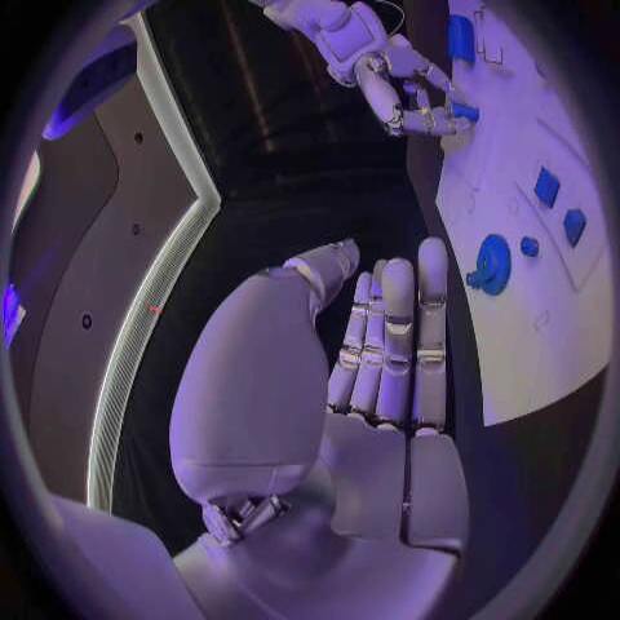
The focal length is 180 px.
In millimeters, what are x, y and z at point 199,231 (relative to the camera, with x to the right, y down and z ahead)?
(-889, -495, 1185)

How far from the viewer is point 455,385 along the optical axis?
0.256 m

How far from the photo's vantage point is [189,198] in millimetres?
1101

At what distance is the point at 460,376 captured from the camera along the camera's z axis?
243 millimetres

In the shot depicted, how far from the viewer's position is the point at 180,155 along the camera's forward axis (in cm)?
94.9

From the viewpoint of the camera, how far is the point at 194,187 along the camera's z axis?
1.106 m

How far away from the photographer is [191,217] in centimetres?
112.3

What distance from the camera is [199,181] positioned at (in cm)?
112.9

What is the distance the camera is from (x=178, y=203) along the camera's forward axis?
104.2cm

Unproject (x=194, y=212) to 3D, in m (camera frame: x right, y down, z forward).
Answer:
(-0.928, -0.617, 1.137)

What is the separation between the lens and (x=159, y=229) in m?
0.957

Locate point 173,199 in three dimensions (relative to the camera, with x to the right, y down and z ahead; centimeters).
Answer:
(-105.2, -67.4, 100.3)
